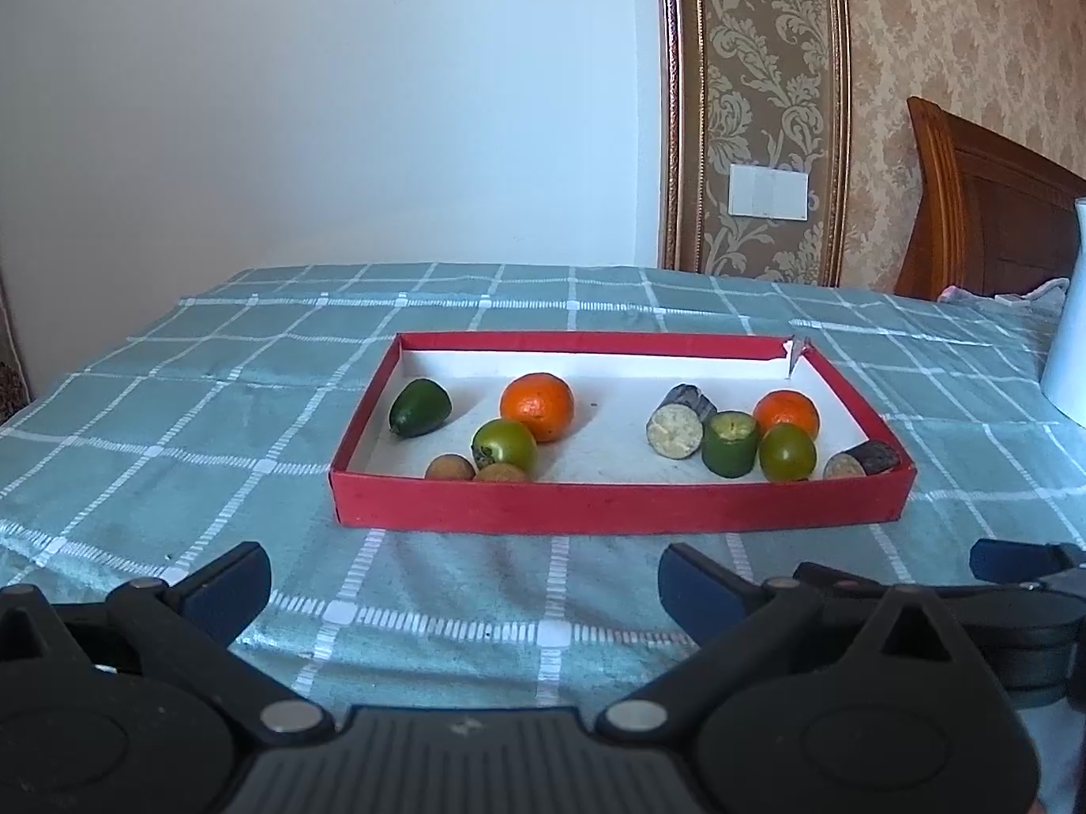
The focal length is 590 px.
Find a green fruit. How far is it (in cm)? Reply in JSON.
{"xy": [501, 440], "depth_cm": 29.7}
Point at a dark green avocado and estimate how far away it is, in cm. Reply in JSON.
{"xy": [422, 408], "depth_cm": 35.0}
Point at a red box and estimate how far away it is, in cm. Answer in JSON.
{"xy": [614, 373], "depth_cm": 41.9}
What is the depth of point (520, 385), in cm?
33.7
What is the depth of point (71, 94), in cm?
73.9
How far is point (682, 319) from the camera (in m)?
0.55
